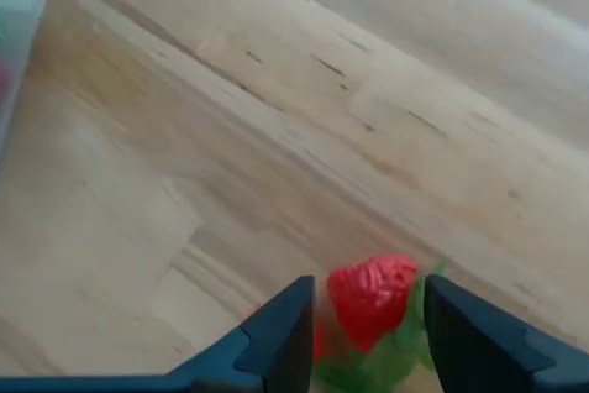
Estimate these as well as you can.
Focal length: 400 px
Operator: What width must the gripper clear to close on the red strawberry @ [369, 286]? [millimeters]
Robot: About 25 mm
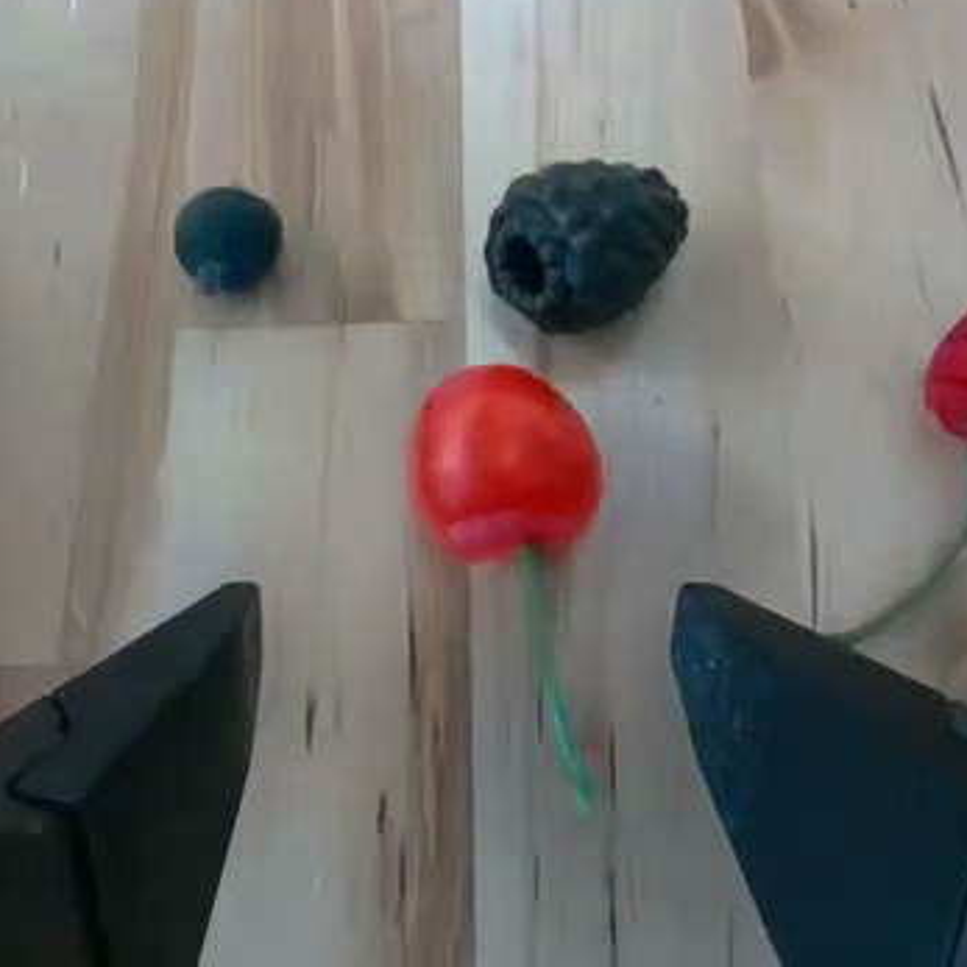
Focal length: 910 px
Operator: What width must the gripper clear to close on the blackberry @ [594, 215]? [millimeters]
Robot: About 25 mm
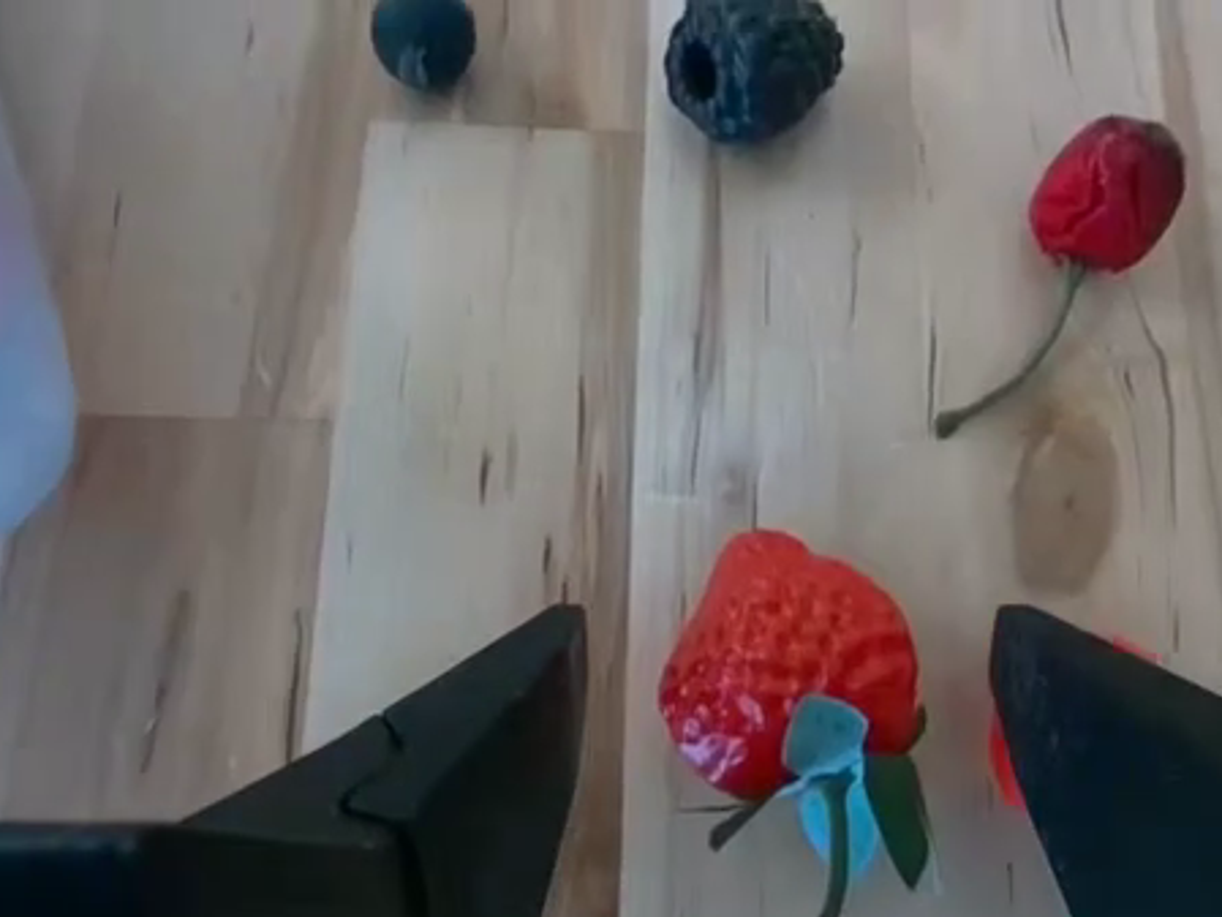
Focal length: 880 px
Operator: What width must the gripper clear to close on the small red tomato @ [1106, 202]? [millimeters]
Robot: About 19 mm
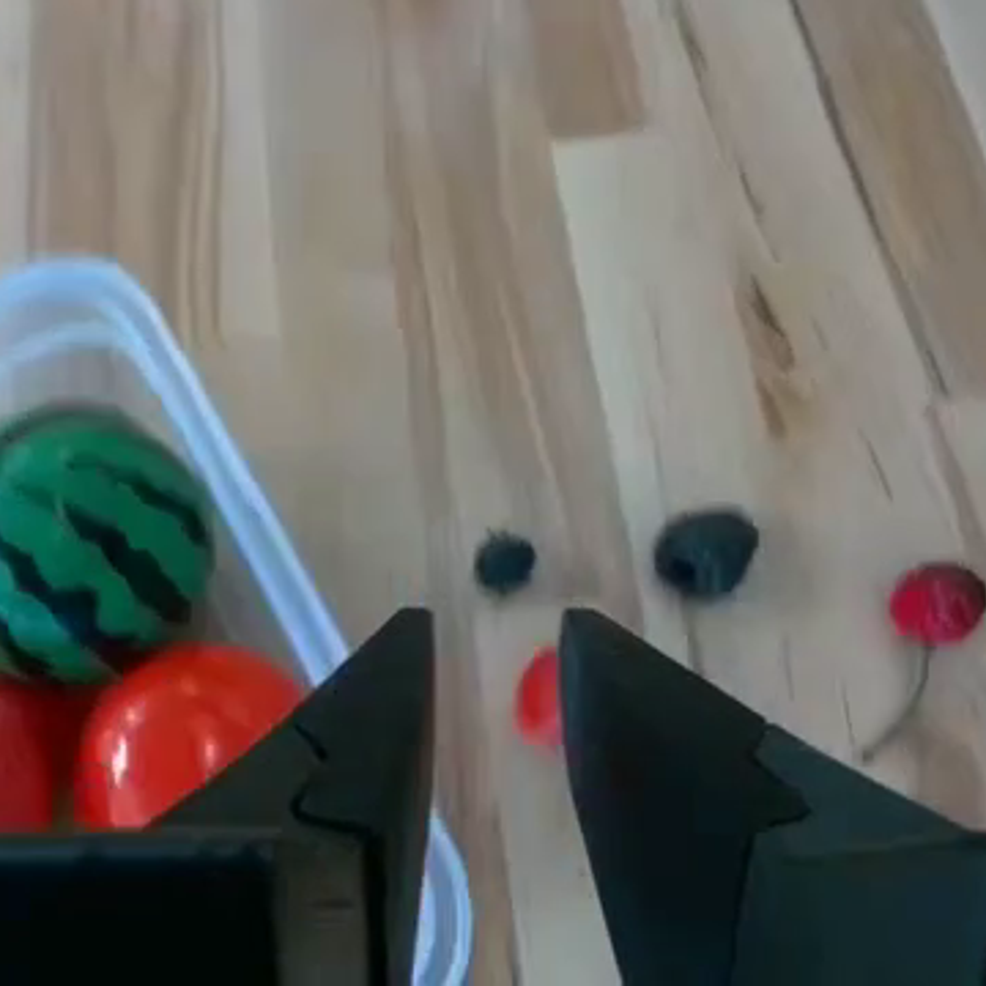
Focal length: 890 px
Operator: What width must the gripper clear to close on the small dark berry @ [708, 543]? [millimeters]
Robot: About 23 mm
